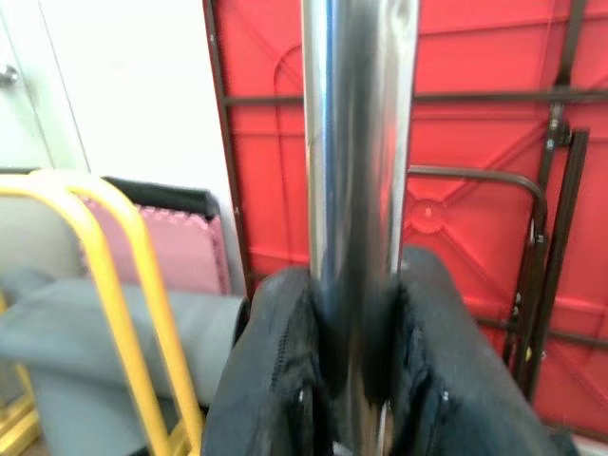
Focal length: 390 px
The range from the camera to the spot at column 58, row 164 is 48.2 inches.
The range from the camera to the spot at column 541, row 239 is 23.7 inches.
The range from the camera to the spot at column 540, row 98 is 22.4 inches.
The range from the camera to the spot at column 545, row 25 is 21.1 inches.
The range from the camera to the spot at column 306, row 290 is 3.2 inches.
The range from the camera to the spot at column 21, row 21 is 41.9 inches.
